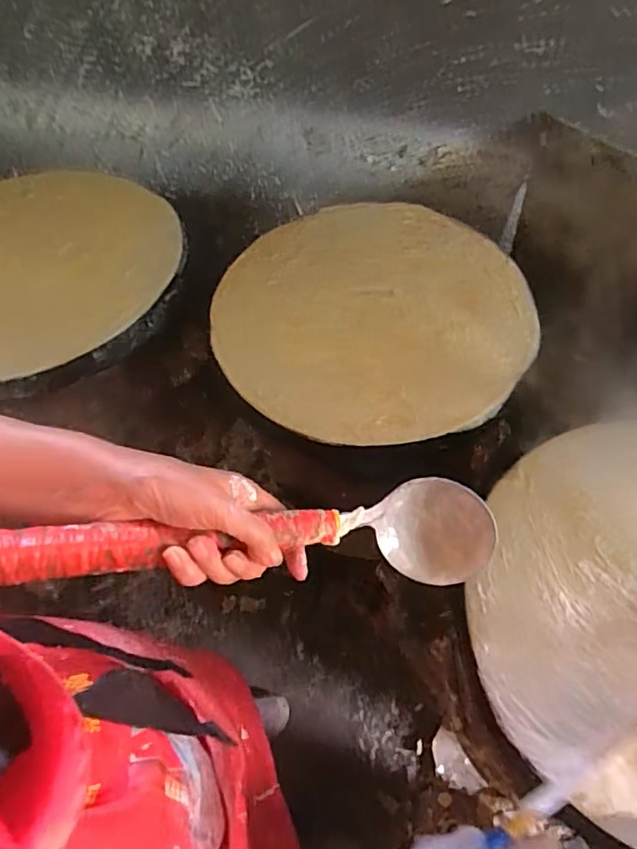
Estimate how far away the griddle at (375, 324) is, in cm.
71.5
